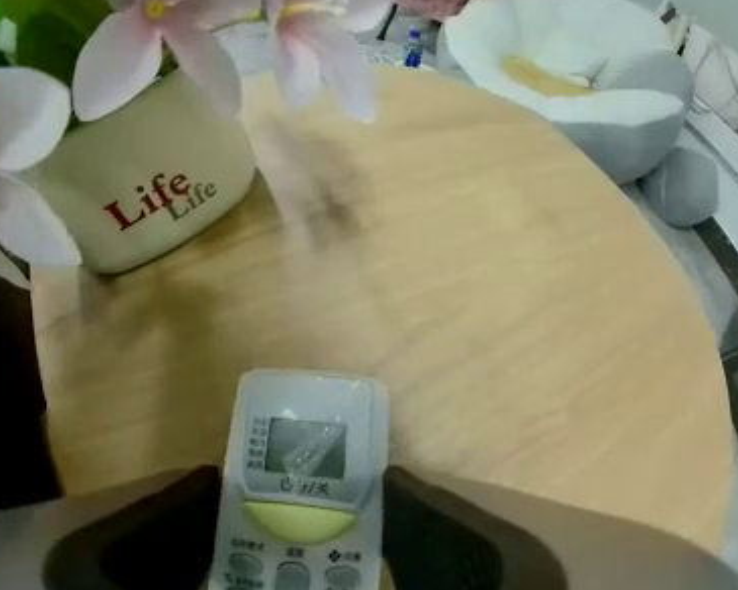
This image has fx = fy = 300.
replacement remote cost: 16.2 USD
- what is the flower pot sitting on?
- the round wooden table
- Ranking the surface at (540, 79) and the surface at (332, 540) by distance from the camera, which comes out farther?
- The surface at (540, 79).
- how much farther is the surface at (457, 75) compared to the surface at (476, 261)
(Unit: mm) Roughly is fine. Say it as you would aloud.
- Seven hundred eighty-eight millimetres.
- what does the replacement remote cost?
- The replacement remote costs 16.2 USD.
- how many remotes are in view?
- There is one remote.
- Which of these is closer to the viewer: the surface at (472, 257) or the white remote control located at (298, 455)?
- The white remote control located at (298, 455).
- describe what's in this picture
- A gripper is at a white remote with a yellow-green button over a round light wood table, with a pot of pink flowers at the left and a white and grey petal-shaped object behind the table.
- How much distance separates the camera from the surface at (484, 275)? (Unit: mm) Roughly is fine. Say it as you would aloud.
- One hundred sixty-two millimetres.
